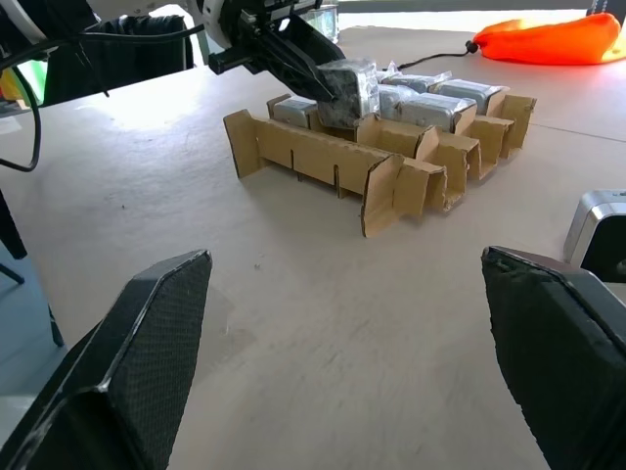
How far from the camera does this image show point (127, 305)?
0.223 feet

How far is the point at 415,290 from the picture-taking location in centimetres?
19.1

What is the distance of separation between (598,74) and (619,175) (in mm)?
283

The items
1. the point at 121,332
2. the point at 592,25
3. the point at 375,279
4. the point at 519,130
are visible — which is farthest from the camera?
the point at 592,25

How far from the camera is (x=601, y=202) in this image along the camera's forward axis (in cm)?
17.6

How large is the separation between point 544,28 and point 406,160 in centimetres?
42.6

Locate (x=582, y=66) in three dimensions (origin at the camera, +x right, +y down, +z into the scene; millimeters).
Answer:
(359, -219, 500)

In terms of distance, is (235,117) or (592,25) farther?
(592,25)

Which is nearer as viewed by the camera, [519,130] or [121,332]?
[121,332]

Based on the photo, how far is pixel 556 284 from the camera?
0.236 ft

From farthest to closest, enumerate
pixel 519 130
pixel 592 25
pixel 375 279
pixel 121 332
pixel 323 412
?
pixel 592 25
pixel 519 130
pixel 375 279
pixel 323 412
pixel 121 332

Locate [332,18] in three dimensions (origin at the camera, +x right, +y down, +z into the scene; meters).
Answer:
(0.045, -0.399, 0.710)

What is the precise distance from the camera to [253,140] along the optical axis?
313 millimetres

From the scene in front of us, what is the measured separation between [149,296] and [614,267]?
0.205 m

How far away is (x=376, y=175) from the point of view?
0.214 meters

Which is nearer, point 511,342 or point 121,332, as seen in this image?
point 121,332

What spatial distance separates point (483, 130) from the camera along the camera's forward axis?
26.4 cm

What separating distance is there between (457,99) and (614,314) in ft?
0.801

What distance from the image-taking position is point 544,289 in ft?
0.239

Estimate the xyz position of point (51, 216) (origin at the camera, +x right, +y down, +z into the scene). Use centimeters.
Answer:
(-20.1, -1.3, 30.1)

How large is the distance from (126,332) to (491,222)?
0.716 ft

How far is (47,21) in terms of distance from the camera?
0.268 m

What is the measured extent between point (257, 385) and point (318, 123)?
0.201m
